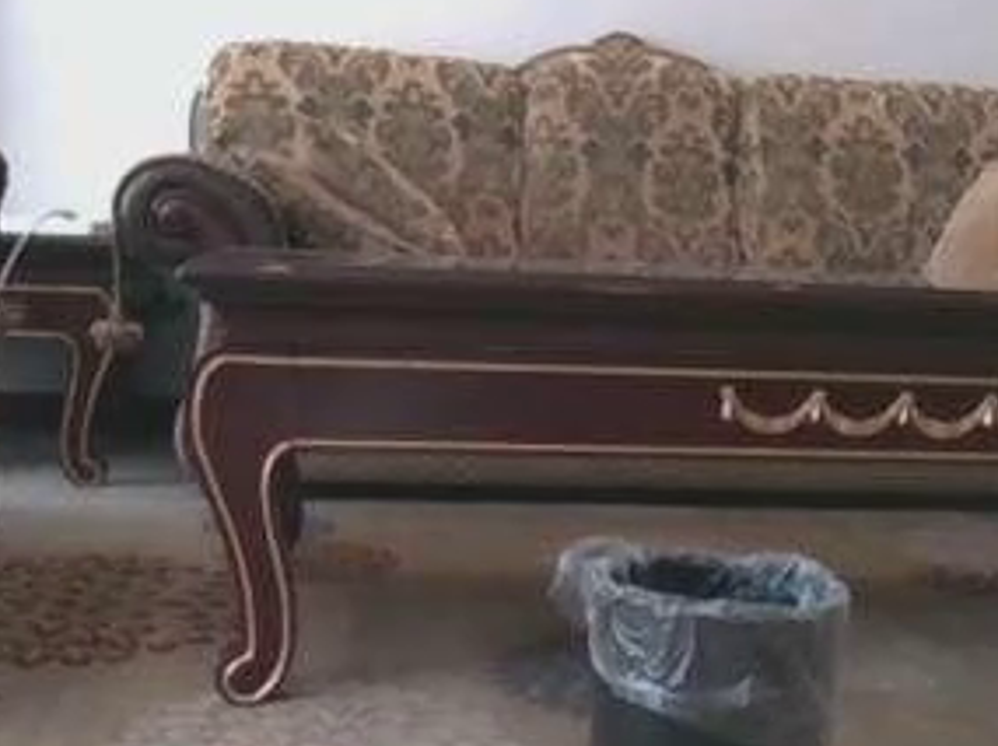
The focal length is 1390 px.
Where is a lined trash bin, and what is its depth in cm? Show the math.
Location: (709, 646)
Opposite edges: (593, 716), (830, 735)
Span in the image = √((830 − 593)² + (735 − 716)²) = 238 px
Actual span ≈ 20.2 cm
Depth = focal length × actual span / span in the image = 1390 × 20.2 / 238 = 118.0 cm
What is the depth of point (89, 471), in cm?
283.6
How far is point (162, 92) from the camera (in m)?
3.39
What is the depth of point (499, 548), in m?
2.45
